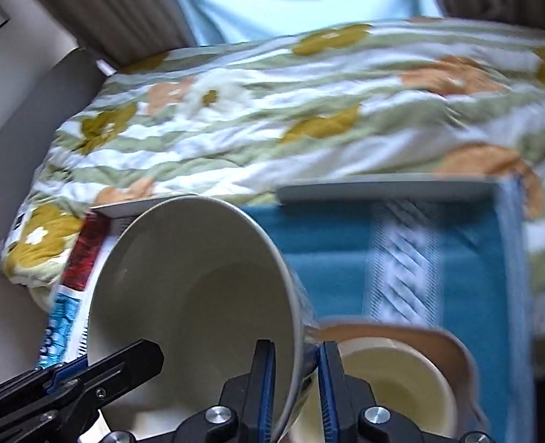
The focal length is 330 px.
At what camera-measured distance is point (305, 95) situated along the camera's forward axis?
2.863 ft

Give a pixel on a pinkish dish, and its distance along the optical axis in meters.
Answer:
[449,352], 0.200 meters

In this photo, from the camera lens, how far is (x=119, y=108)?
1237mm

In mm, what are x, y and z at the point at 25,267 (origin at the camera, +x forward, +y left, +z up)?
(758, 721, -103)

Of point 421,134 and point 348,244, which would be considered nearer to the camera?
point 348,244

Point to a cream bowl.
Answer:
(391, 395)

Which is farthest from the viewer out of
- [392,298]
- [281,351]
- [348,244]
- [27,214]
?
[27,214]

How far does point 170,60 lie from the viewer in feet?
4.493

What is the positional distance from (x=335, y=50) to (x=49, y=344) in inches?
41.08

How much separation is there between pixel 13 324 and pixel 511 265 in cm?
157.9

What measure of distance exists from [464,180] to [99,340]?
13.57 inches

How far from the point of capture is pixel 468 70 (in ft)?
2.293

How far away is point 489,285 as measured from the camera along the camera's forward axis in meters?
0.260

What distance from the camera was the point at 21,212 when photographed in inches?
38.08

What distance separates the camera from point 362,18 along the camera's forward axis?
1204 mm

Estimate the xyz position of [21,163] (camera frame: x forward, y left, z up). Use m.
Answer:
(1.068, 1.035, 0.282)

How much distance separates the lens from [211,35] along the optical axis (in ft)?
4.821

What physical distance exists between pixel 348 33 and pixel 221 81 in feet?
1.474

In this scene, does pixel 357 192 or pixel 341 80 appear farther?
pixel 341 80
